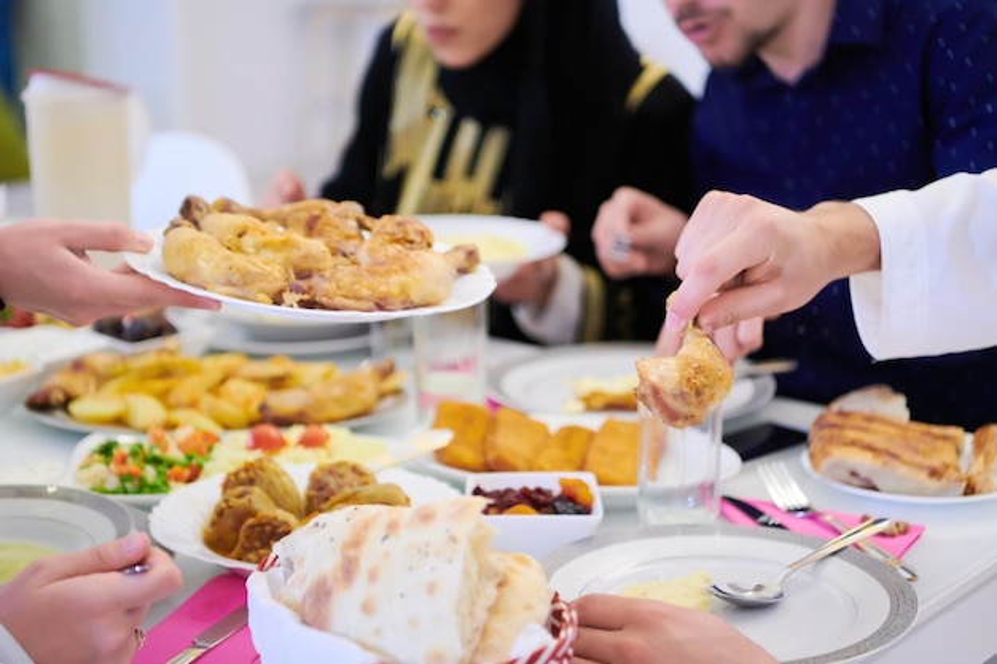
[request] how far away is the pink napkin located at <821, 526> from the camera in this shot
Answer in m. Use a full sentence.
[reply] The distance from the camera to the pink napkin located at <821, 526> comes out to 1.51 metres.
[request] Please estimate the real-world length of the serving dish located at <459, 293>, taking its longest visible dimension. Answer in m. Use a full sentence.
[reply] The length of the serving dish located at <459, 293> is about 0.26 metres.
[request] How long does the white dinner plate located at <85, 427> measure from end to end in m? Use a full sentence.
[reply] The longest visible dimension of the white dinner plate located at <85, 427> is 0.34 metres.
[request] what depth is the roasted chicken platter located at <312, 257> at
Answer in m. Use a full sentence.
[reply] The depth of the roasted chicken platter located at <312, 257> is 1.41 metres.
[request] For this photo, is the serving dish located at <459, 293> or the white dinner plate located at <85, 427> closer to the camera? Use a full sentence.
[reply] In the depth comparison of the serving dish located at <459, 293> and the white dinner plate located at <85, 427>, the closer one is the serving dish.
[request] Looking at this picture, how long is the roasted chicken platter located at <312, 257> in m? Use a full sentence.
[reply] The longest visible dimension of the roasted chicken platter located at <312, 257> is 0.22 metres.
